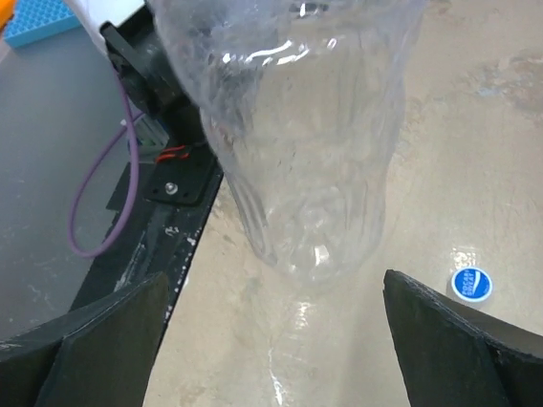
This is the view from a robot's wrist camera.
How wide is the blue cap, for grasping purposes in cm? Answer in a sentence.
The blue cap is approximately 2.9cm in width.
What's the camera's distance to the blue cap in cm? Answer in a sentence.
The blue cap is at a depth of 28.5cm.
